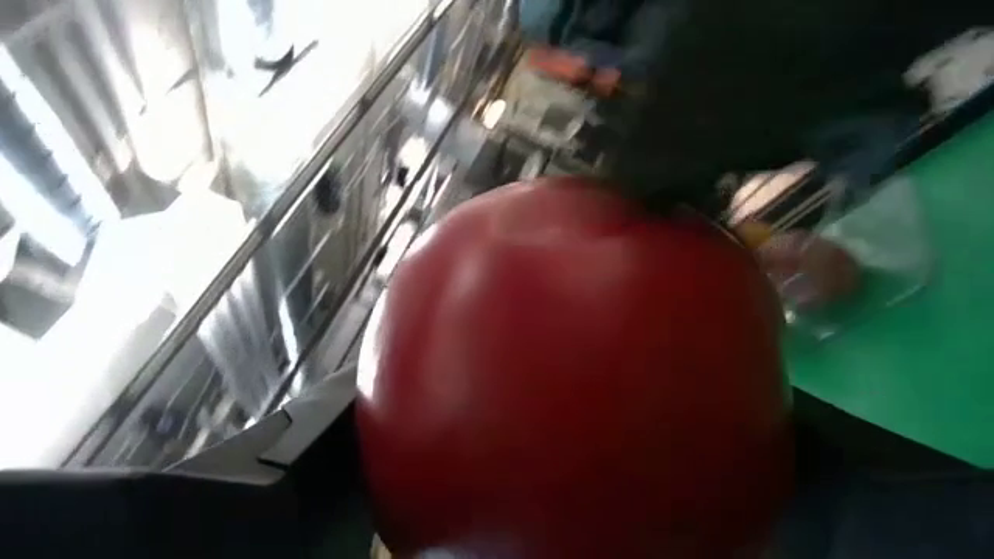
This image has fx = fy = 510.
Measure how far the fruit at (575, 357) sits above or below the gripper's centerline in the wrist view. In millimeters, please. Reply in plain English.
Shift 28 mm up to line up.
